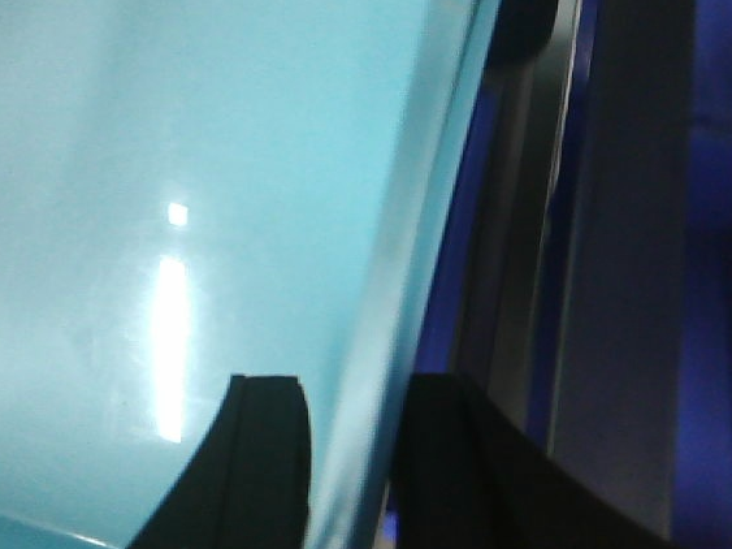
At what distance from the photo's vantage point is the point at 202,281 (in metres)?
0.207

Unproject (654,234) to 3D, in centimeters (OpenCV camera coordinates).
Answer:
(10.5, -1.5, 23.9)

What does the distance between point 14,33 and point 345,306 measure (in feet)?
0.482

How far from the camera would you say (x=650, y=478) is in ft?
0.702

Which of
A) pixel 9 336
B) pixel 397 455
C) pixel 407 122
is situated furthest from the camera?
pixel 9 336

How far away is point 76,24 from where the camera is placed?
21.4cm

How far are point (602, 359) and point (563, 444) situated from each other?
1.27 inches

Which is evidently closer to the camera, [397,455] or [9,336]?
[397,455]

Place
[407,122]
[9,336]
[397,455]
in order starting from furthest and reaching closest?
[9,336], [407,122], [397,455]

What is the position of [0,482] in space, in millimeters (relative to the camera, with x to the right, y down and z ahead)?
(-116, 66, 205)

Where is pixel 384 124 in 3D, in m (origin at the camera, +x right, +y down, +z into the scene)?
(0.006, -0.051, 0.217)

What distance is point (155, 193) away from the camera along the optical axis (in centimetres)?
20.9

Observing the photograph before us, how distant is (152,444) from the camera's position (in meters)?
0.206

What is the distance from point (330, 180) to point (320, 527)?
0.398 ft

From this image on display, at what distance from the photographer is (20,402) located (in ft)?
0.672

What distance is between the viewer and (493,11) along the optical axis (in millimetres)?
167

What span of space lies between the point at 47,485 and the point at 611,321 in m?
0.194

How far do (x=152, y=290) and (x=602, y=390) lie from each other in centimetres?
15.3

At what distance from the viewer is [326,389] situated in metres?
0.206

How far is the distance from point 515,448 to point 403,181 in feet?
0.242

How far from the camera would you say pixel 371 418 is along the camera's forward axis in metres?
0.107

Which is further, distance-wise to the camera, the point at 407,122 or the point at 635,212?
the point at 635,212
